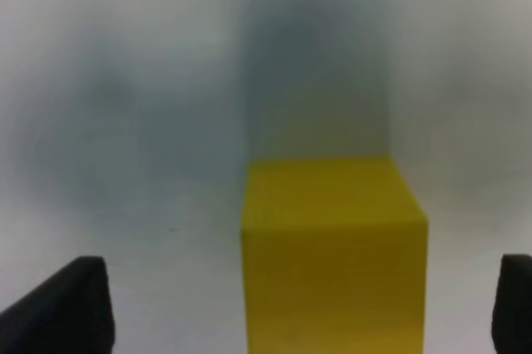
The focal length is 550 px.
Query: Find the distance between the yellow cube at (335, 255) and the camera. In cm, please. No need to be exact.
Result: approximately 12 centimeters
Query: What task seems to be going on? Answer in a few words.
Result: Apparently picking up or placing a block
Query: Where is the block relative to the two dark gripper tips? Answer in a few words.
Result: Between them
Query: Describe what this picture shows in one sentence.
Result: A blurry close-up shows a yellow block on a pale grey surface, with dark gripper tips at the lower left and right edges.
